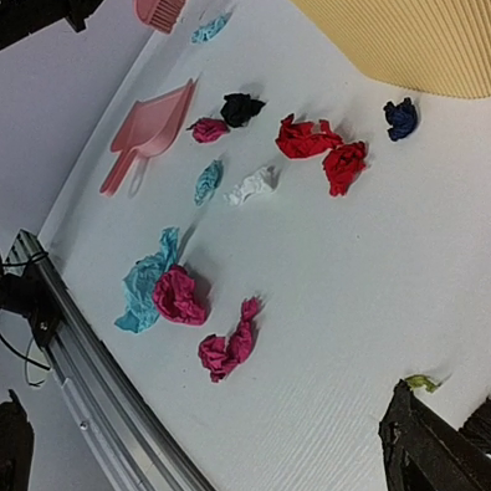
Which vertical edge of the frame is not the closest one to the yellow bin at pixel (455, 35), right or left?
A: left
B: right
A

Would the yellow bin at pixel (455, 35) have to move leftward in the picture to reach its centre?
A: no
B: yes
B

